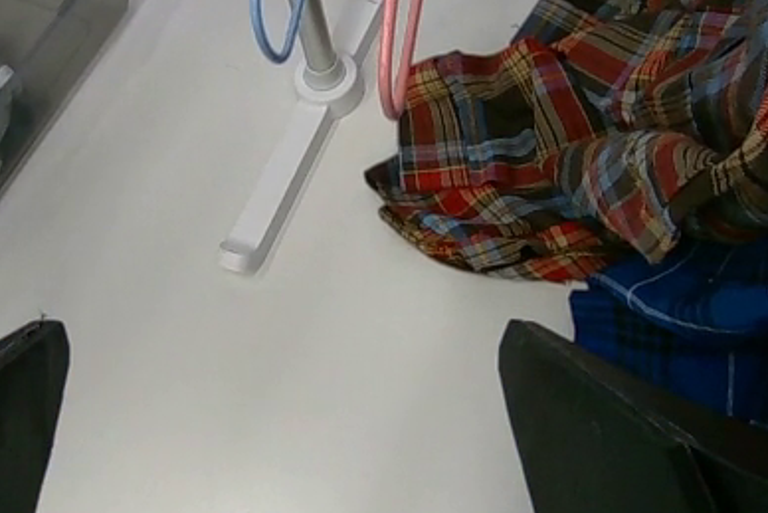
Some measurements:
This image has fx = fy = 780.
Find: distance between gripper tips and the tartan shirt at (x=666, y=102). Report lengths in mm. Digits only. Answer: 341
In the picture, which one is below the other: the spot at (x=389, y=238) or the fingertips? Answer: the fingertips
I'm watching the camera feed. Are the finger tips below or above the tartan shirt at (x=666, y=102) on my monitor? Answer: below
